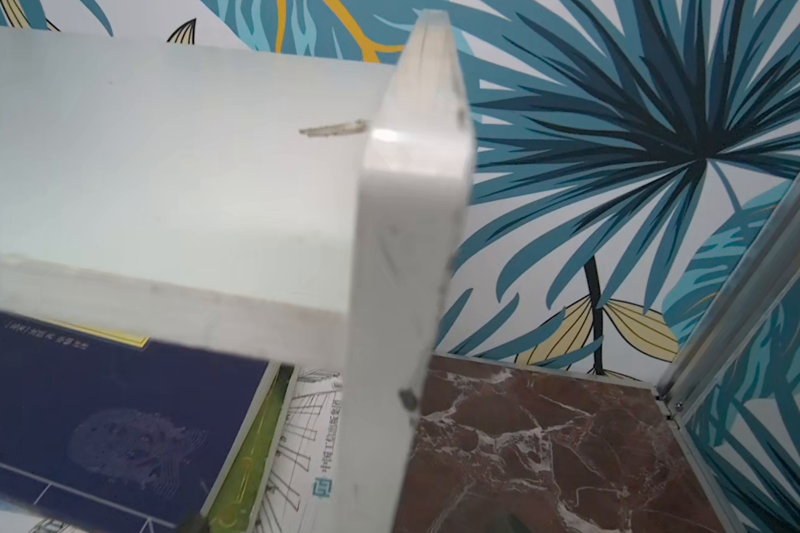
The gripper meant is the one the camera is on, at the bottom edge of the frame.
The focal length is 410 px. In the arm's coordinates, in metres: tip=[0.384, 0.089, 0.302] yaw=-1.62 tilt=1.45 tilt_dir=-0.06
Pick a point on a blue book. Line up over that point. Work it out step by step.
Blue book: at (55, 432)
Spot straight below the gripper: (349, 532)
Gap right in the picture ≈ -0.140 m
Gap up in the picture ≈ 0.081 m
Picture right, in the arm's axes = (cos(yaw), sin(yaw)) = (cos(-1.62), sin(-1.62)) = (-0.049, -0.999)
Picture up, in the arm's axes = (-sin(yaw), cos(yaw)) = (0.999, -0.049)
Move = gap right · picture right + gap up · picture up = -0.140 · (-0.049, -0.999) + 0.081 · (0.999, -0.049) = (0.088, 0.136) m
Goal = tip + move = (0.384, 0.089) + (0.088, 0.136) = (0.472, 0.225) m
Length of the move = √(0.088² + 0.136²) = 0.162 m
Lined up before moving (within 0.02 m)? 0.162 ≥ 0.02, so no
